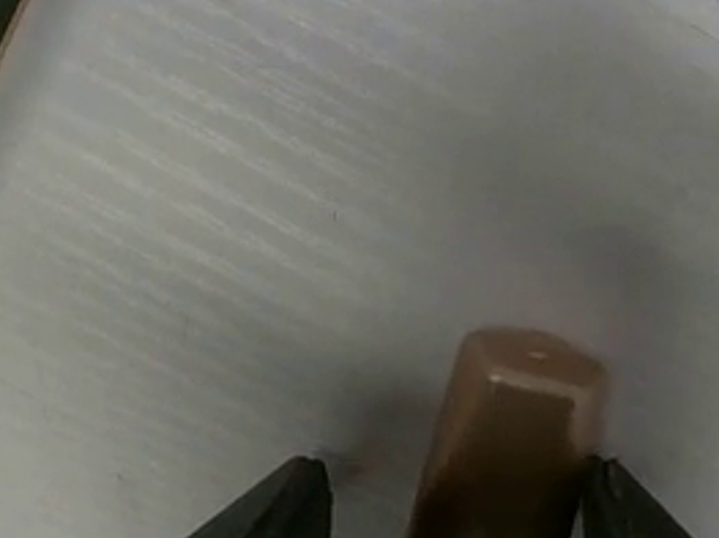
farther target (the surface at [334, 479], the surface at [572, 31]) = surface at [334, 479]
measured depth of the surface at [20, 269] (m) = 0.15
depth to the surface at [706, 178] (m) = 0.13
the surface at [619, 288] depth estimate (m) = 0.14
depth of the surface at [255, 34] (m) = 0.14
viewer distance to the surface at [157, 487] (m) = 0.16
